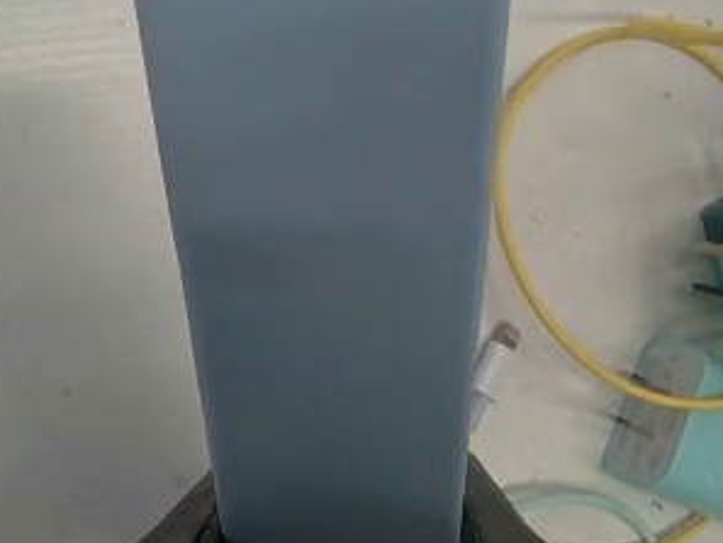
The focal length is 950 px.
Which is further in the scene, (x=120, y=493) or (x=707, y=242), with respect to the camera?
(x=707, y=242)

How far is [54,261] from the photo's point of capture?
20.4cm

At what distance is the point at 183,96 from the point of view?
0.074 m

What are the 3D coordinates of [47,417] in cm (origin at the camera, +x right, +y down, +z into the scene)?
(-6.7, 3.1, 20.5)

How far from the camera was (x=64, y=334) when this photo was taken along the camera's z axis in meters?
0.205

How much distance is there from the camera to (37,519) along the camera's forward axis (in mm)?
204

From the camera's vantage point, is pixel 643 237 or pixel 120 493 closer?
pixel 120 493

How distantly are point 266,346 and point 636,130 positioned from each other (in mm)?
205

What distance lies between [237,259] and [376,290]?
13mm

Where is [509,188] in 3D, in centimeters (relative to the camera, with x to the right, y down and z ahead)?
(4.0, -2.2, 25.2)

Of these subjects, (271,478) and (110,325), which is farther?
(110,325)

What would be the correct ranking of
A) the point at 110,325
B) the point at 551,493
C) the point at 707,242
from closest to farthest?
the point at 110,325, the point at 551,493, the point at 707,242

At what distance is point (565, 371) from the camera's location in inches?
10.33

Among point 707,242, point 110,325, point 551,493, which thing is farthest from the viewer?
point 707,242

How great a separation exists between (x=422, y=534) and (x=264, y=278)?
0.126 feet

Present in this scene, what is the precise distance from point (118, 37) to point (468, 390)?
0.469 feet

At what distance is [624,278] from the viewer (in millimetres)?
270

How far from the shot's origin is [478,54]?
0.241 feet

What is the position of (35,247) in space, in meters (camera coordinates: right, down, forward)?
(-0.068, -0.005, 0.202)

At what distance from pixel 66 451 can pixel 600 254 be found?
15.0 cm

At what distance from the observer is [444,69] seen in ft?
0.243

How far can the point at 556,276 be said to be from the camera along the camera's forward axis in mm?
259

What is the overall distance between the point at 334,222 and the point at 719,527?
0.253 metres
